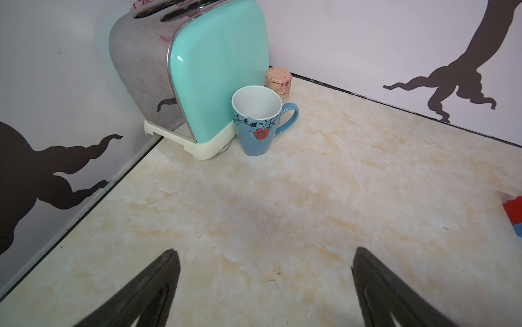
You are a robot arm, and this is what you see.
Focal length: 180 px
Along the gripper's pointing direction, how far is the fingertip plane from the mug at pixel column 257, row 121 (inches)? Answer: 8.1 inches
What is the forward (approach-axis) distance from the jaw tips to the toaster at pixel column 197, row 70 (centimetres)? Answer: 21.1 centimetres
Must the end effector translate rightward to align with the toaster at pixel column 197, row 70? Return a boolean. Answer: false
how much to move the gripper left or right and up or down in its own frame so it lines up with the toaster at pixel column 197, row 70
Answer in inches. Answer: 3.5 inches to the left / 2.9 inches up
